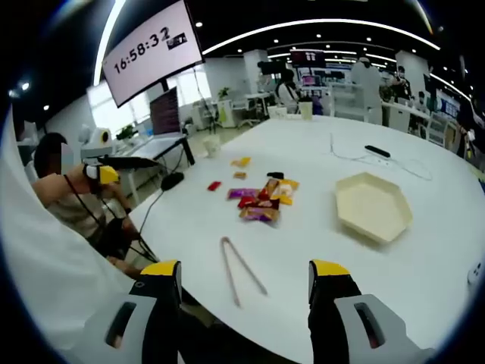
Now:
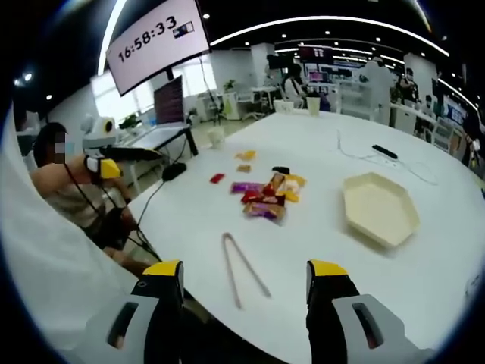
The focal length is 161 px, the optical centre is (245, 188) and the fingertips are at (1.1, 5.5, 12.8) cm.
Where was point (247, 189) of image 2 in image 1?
[243, 194]
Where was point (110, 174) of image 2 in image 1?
[109, 180]
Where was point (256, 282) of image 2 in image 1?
[254, 282]
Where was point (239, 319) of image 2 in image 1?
[239, 317]
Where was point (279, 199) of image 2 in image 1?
[273, 202]
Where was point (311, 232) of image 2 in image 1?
[305, 233]
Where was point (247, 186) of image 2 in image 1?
[243, 192]
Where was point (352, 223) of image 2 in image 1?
[346, 222]
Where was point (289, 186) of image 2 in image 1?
[283, 190]
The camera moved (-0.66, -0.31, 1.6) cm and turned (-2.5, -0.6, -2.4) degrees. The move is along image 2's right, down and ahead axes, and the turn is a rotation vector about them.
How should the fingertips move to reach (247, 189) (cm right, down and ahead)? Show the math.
Same point in image 1: (243, 194)
Lens distortion: small
With the camera's turn undone = (243, 194) rotated by (2.5, 0.6, 2.4) degrees = (245, 187)
Parallax in x = 245 - 247 = -2 px, too small to triangulate
Depth by eye ≈ 38.5 cm
Right of the camera = (x - centre x) * depth / focal length = (247 - 245) * 38.5 / 161 = 0.5 cm
Down from the camera = (y - centre y) * depth / focal length = (189 - 188) * 38.5 / 161 = 0.2 cm
From the fingertips = (right, down, depth) - fingertips = (0.5, 0.2, 38.5) - (1.1, 5.5, 12.8) = (-0.6, -5.3, 25.7) cm
Between the fingers? no
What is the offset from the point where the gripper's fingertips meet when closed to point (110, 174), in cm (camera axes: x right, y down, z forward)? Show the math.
Same point in image 1: (109, 180)
Lens distortion: too large to triangulate
Depth by eye ≈ 18.4 cm
Right of the camera ≈ -21.0 cm
Down from the camera ≈ -2.1 cm
From the fingertips = (right, down, depth) - fingertips = (-21.0, -2.1, 18.4) - (1.1, 5.5, 12.8) = (-22.1, -7.6, 5.6) cm
Between the fingers? no
